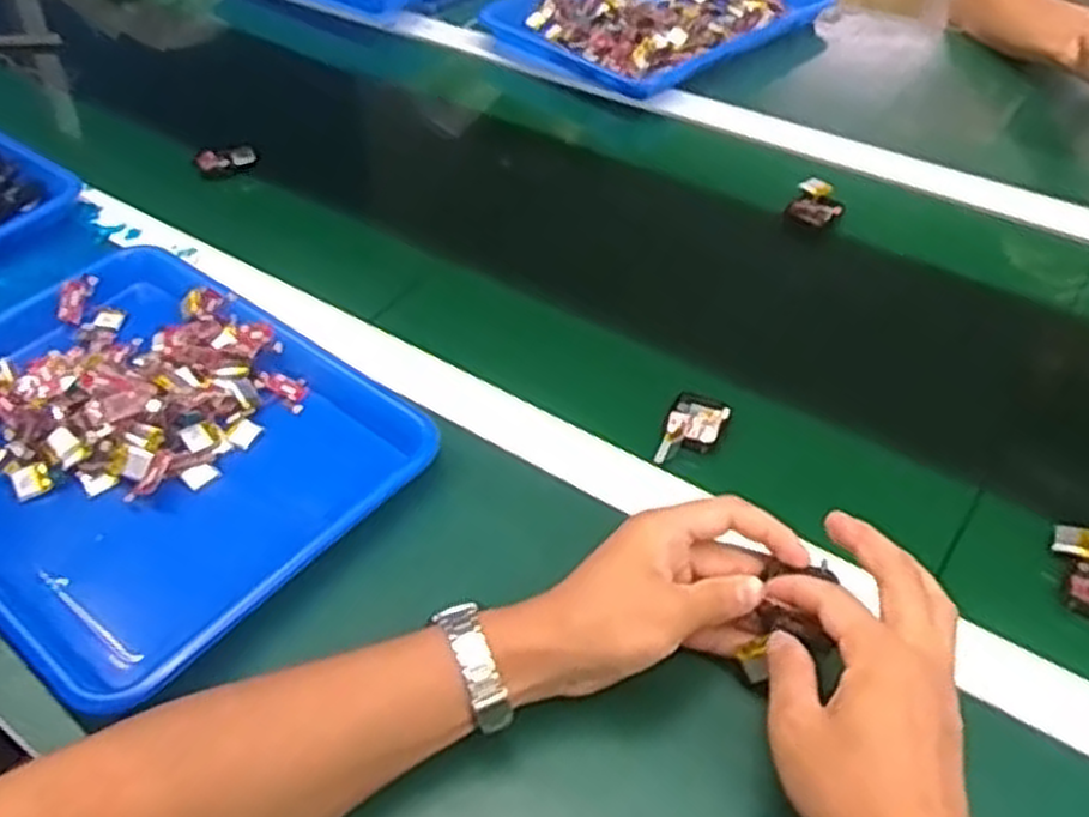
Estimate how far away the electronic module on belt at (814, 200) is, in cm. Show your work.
Endpoints: (797, 186), (844, 211)
Physical size ≈ 4.3 cm
Size in pixels = √((844 − 797)² + (211 − 186)²) = 53 px
Focal length ≈ 960 px
Distance from the camera = focal length × physical size / size in pixels = 960 × 4.3 / 53 = 77.9 cm
